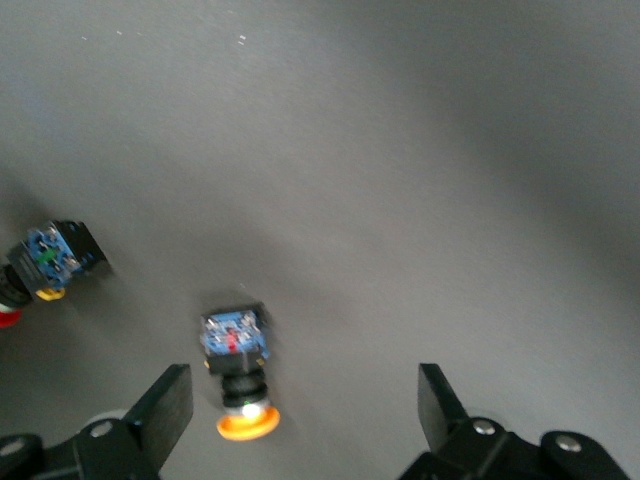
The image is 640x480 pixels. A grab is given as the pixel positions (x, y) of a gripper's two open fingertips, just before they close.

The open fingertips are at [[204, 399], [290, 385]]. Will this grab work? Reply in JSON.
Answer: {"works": true}

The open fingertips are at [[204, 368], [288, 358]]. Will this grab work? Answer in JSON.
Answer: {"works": true}

